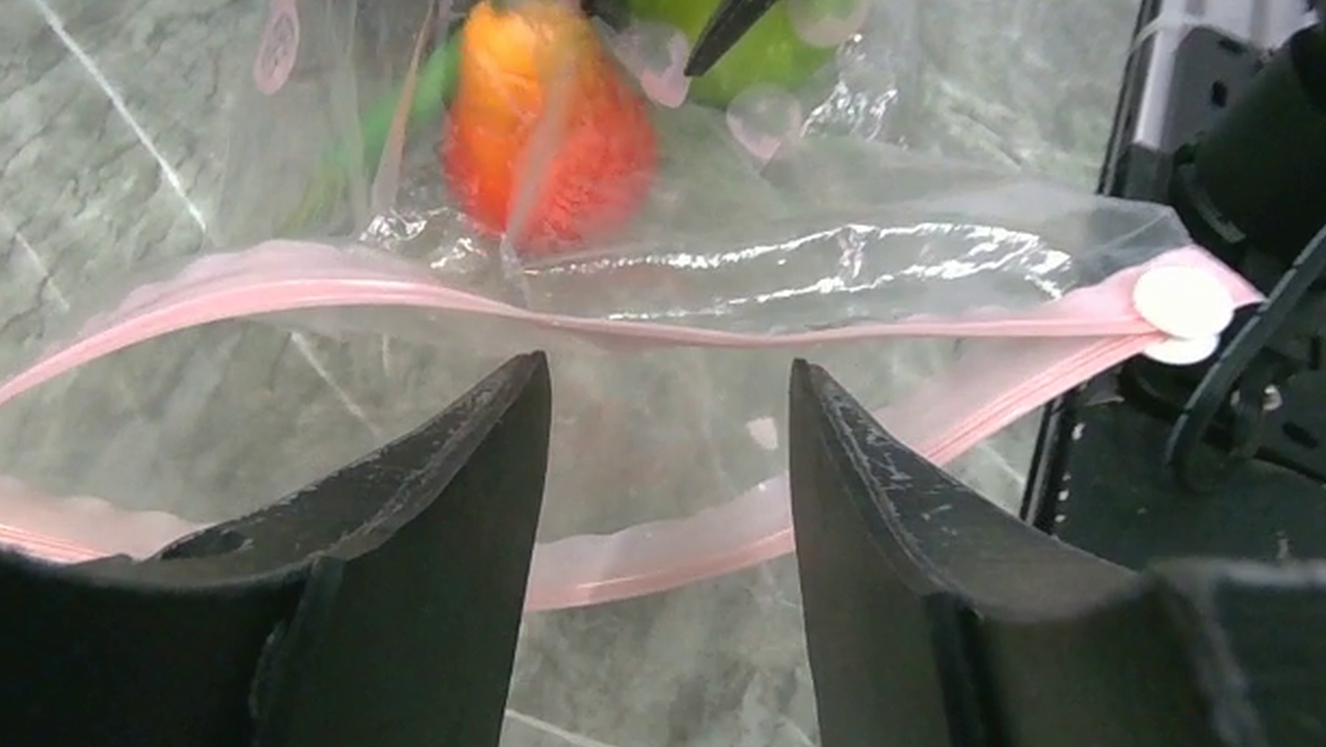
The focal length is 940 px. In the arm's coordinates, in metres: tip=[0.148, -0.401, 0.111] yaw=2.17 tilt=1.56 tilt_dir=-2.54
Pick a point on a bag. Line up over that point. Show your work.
Bag: at (509, 193)
Spot straight below the gripper: (610, 590)
Offset right in the picture ≈ -0.037 m
Offset up in the picture ≈ 0.087 m
Picture right, in the arm's axes = (cos(yaw), sin(yaw)) = (cos(2.17), sin(2.17)) = (-0.564, 0.826)
Picture up, in the arm's axes = (-sin(yaw), cos(yaw)) = (-0.826, -0.564)
Move = offset right × picture right + offset up × picture up = -0.037 × (-0.564, 0.826) + 0.087 × (-0.826, -0.564) = (-0.051, -0.080) m
Goal = tip + move = (0.148, -0.401) + (-0.051, -0.080) = (0.097, -0.481) m
Length of the move = √((-0.051)² + (-0.080)²) = 0.095 m
Already lined up (within 0.02 m)? 0.095 ≥ 0.02, so no
